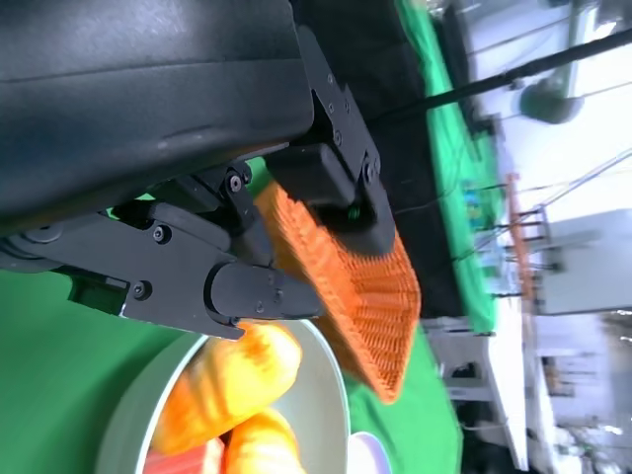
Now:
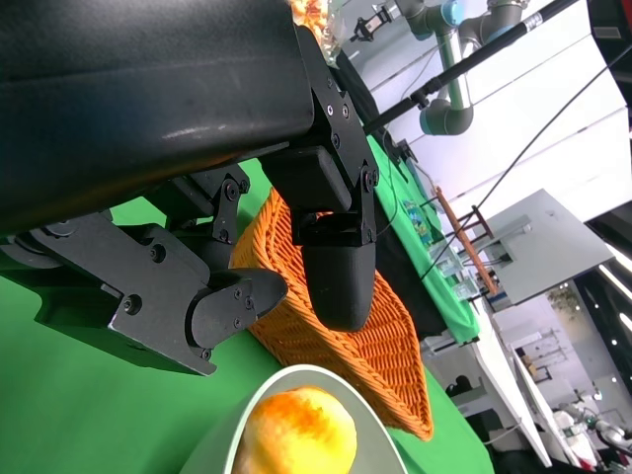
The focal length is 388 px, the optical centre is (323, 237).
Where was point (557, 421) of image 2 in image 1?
[556, 436]
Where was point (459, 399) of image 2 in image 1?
[459, 382]
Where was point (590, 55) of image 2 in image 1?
out of view
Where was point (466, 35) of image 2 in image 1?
[609, 12]
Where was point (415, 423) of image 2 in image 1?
[380, 385]
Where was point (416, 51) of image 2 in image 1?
[542, 19]
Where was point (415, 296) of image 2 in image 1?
[445, 275]
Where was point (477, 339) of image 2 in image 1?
[493, 334]
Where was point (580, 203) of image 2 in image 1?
out of view
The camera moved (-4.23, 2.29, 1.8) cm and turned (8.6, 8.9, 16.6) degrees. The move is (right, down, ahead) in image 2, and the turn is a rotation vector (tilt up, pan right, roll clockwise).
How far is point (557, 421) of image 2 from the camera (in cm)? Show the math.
Same point in image 1: (556, 436)
Lens distortion: small
Without the rotation = (556, 436) rotated by (-8.6, -8.9, -16.6) degrees = (548, 425)
Disparity in x = 548 - 557 = -9 px, too small to triangulate
Estimated depth ≈ 248.6 cm
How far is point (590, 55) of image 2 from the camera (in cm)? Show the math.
Same point in image 1: out of view, so can't triangulate
Estimated depth ≈ 172.7 cm
